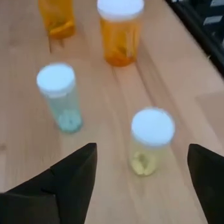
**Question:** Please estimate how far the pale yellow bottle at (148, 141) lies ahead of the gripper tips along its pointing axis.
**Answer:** Approximately 1.4 centimeters

